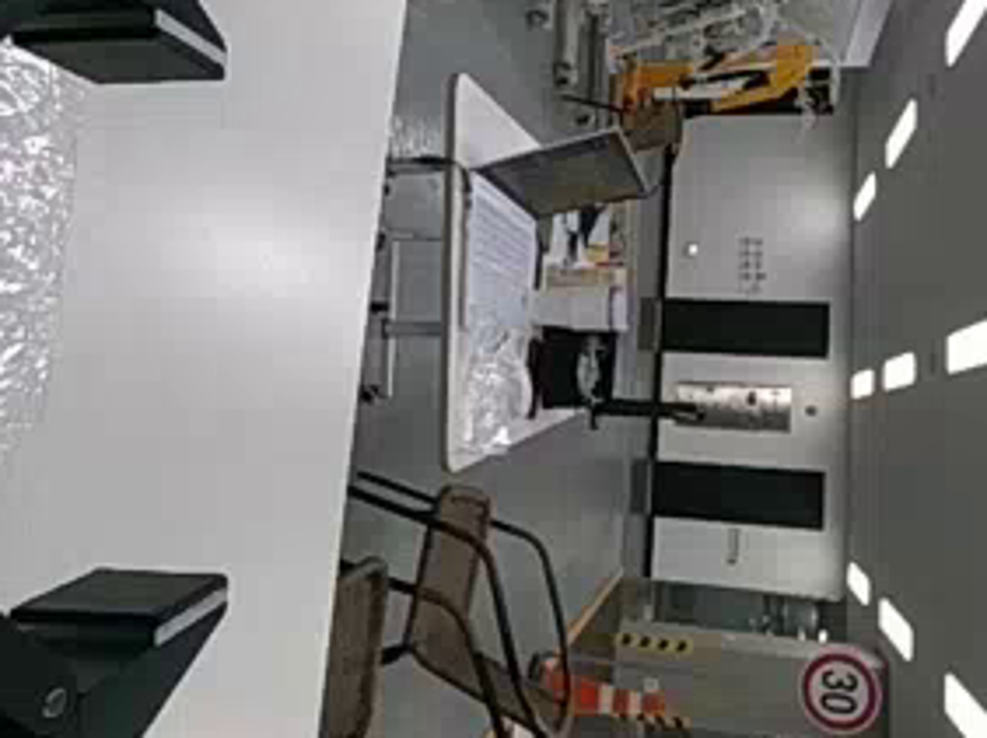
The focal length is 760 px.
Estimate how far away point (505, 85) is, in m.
3.63
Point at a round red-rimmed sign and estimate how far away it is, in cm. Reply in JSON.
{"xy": [841, 697], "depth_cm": 435.8}
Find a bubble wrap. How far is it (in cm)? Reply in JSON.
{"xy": [8, 120], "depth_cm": 32.4}
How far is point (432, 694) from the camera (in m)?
3.23
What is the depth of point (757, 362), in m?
10.68
